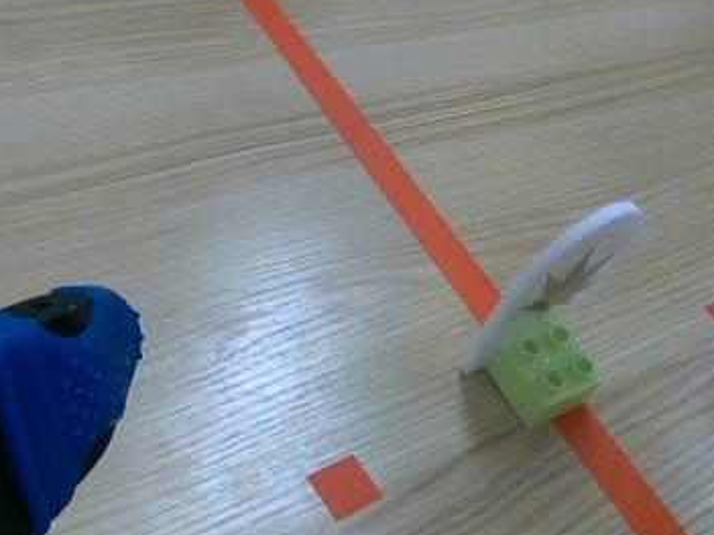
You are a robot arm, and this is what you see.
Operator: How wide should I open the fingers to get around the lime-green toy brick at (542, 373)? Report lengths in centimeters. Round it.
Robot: 4 cm
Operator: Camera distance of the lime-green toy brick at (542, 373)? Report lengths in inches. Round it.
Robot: 12 in
